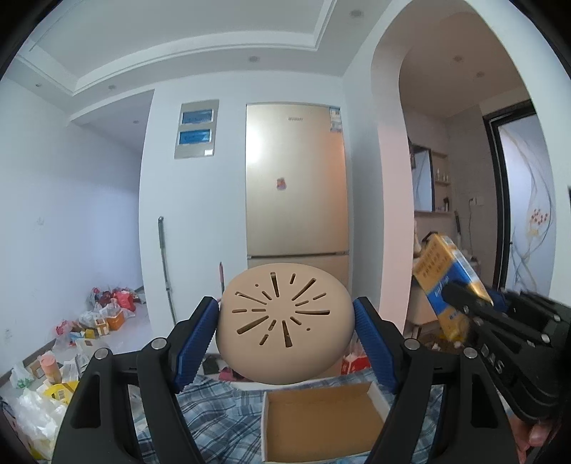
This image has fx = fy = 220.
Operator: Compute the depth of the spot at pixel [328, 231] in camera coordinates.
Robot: About 42.8 inches.
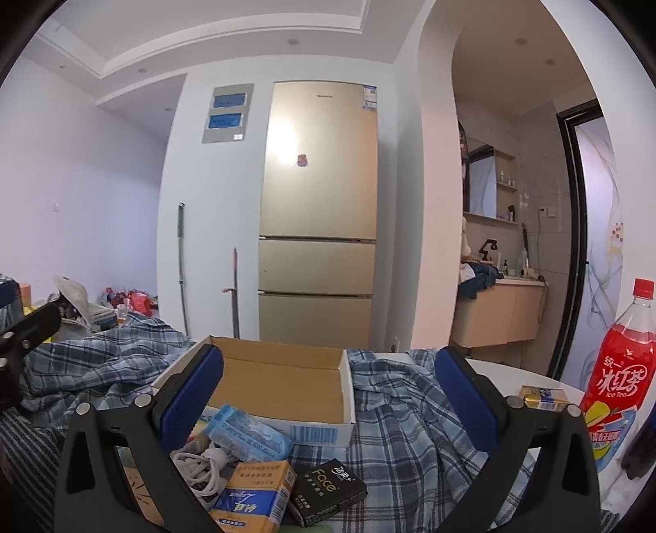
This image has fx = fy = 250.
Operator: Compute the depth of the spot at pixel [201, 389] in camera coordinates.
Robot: About 3.2 inches.
